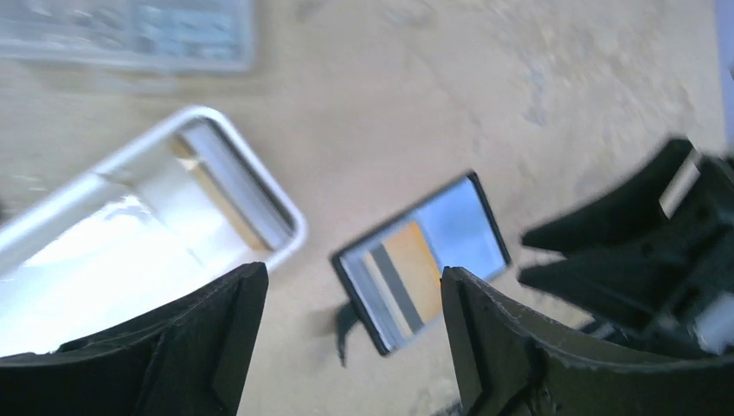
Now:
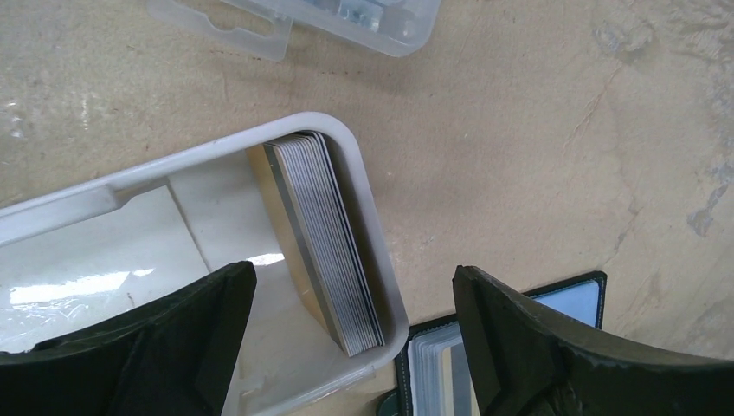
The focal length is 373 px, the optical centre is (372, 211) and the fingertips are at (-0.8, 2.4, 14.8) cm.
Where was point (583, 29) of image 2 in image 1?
[375, 18]
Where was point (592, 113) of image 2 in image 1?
[409, 66]
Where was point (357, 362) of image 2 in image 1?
[280, 250]
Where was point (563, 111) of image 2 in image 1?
[386, 71]
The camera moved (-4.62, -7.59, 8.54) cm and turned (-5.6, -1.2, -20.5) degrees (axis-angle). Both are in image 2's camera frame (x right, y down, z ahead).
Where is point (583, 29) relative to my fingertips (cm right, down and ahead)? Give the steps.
Match in image 1: (375, 18)
Lens distortion: small
Without the rotation = (375, 18) rotated by (5.6, 1.2, 20.5) degrees = (461, -15)
Parallax in x = 461 - 583 = -122 px
Pixels from centre = 461 - 372 = 89 px
Depth = (focal length × move right - pixels from centre × move ahead) / parallax = (373 × (-4.62) - 89 × 8.54) / (-122) = (-1723.26 - 760.06) / (-122) = -2483.32 / (-122) = 20.4 cm
Right of the camera ≈ 11.7 cm
Down from the camera ≈ -10.0 cm
From the fingertips = (right, down, depth) - fingertips = (11.7, -10.0, 20.4) - (-0.8, 2.4, 14.8) = (12.5, -12.4, 5.6) cm
Is that point where the fingertips would close? no
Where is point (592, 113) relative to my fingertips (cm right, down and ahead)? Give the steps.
Match in image 1: (409, 66)
Lens distortion: small
Without the rotation = (409, 66) rotated by (5.6, 1.2, 20.5) degrees = (476, 47)
Parallax in x = 476 - 592 = -116 px
Pixels from centre = 476 - 372 = 104 px
Depth = (focal length × move right - pixels from centre × move ahead) / parallax = (373 × (-4.62) - 104 × 8.54) / (-116) = (-1723.26 - 888.16) / (-116) = -2611.42 / (-116) = 22.5 cm
Right of the camera = (x - centre x) × depth / focal length = (592 - 372) × 22.5 / 373 = 13.3 cm
Down from the camera = (y - centre y) × depth / focal length = (113 - 211) × 22.5 / 373 = -5.9 cm
From the fingertips = (right, down, depth) - fingertips = (13.3, -5.9, 22.5) - (-0.8, 2.4, 14.8) = (14.1, -8.3, 7.7) cm
Is that point where the fingertips would close? no
